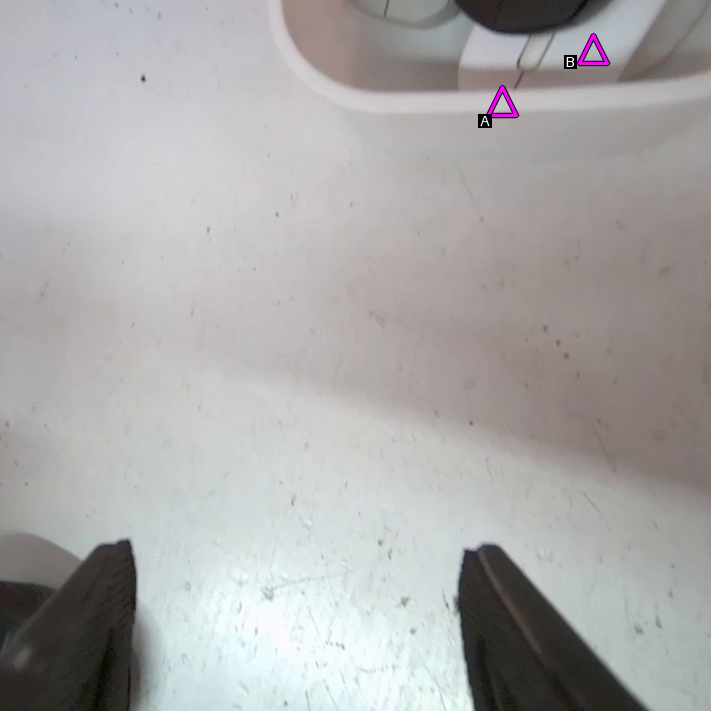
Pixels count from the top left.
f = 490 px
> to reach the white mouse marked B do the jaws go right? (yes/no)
yes
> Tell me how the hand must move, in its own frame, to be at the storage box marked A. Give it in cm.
5.6 centimeters to the right, 7.1 centimeters up and 9.2 centimeters forward
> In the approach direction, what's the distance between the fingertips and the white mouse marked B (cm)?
12.8 centimeters
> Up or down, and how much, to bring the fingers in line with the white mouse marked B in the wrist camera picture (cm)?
8.3 centimeters up
